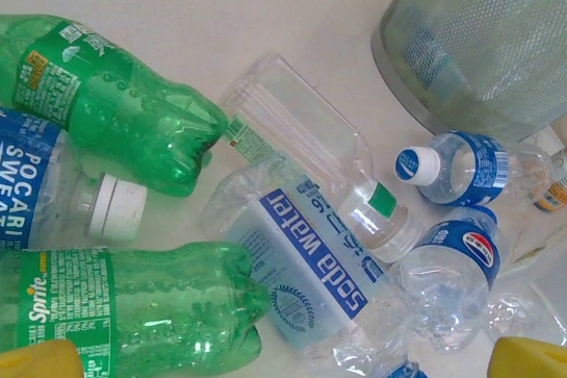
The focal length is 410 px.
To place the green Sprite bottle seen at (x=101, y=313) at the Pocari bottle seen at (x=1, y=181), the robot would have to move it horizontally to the left in the image.
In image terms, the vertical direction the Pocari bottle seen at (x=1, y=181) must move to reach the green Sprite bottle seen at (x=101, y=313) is down.
